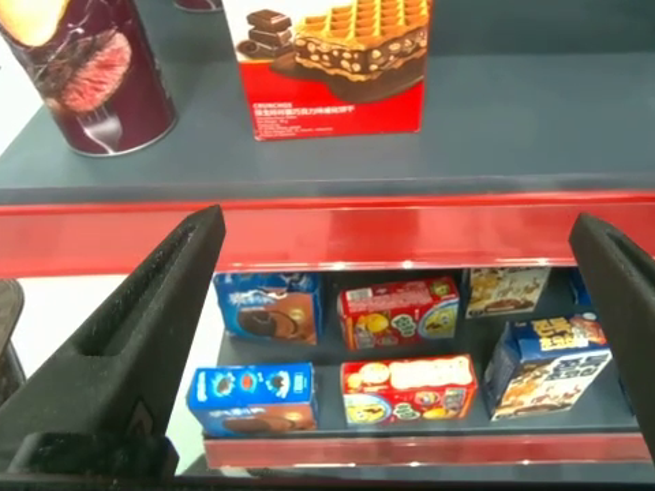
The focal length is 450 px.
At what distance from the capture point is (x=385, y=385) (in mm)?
482

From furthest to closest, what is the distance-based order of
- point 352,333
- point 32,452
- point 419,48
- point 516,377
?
1. point 352,333
2. point 516,377
3. point 419,48
4. point 32,452

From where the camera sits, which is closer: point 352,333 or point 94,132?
point 94,132

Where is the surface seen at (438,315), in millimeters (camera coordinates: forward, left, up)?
(554, -140, -88)

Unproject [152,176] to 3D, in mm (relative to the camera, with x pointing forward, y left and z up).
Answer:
(250, 94, 37)

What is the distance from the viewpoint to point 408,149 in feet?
0.817

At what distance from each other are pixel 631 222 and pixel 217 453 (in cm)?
50.7

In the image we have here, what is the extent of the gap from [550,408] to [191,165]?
0.488 m

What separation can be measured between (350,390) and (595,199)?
0.337 metres

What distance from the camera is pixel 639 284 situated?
9.1 cm

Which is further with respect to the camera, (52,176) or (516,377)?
(516,377)

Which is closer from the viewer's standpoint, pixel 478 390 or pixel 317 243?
pixel 317 243

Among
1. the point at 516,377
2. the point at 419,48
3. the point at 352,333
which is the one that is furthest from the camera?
the point at 352,333

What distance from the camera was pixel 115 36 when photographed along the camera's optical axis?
0.759ft

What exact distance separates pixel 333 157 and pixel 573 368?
36.1 cm

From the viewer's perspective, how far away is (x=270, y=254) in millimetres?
248

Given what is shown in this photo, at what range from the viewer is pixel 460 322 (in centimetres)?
60.3

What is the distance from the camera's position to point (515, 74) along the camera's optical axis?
293 millimetres

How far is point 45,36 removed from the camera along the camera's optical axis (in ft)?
0.725

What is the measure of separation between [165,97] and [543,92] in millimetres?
234

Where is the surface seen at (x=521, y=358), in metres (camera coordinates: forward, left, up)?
(0.423, -0.190, -0.110)

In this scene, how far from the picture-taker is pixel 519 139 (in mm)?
247

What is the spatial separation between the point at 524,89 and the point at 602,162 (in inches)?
3.09
